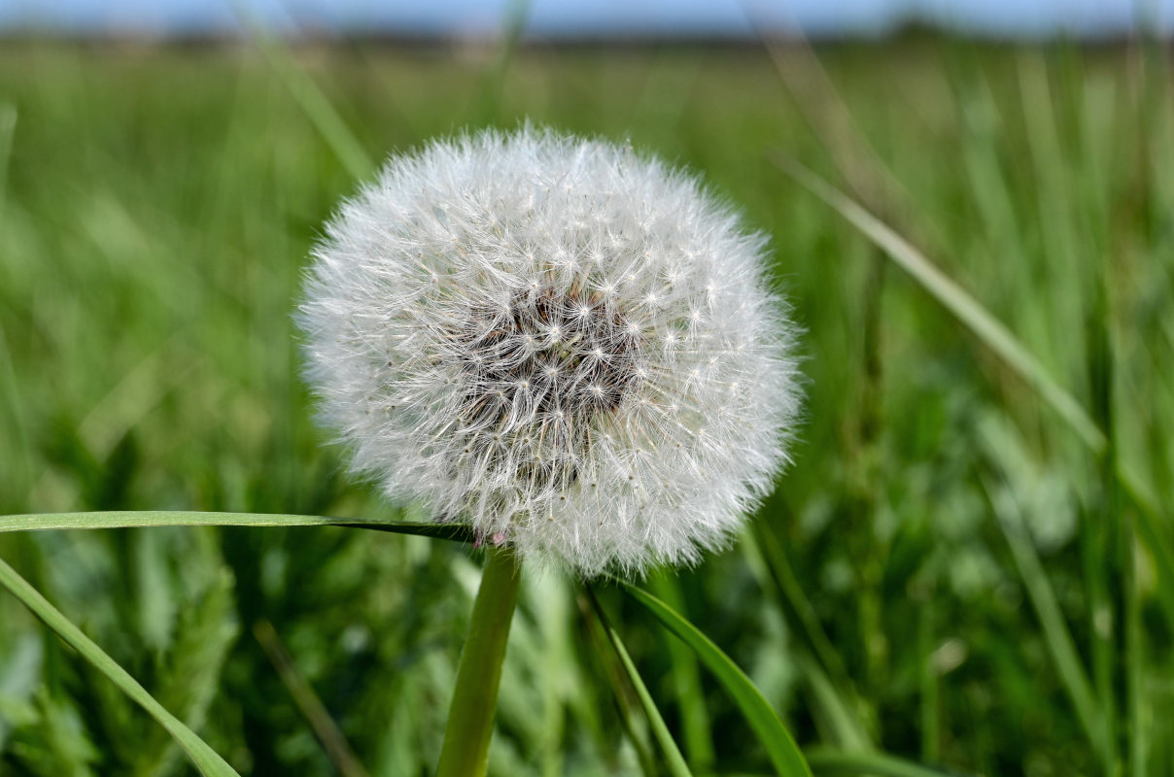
The estimated width of the white fluffy sphere is 44mm.
The 3D distance between the curved grass blade seen at (952, 300) and the white fluffy sphere seen at (553, 349) comes to 47mm.
A gripper closing on the dark center of seed head needs an opening of about 15mm.
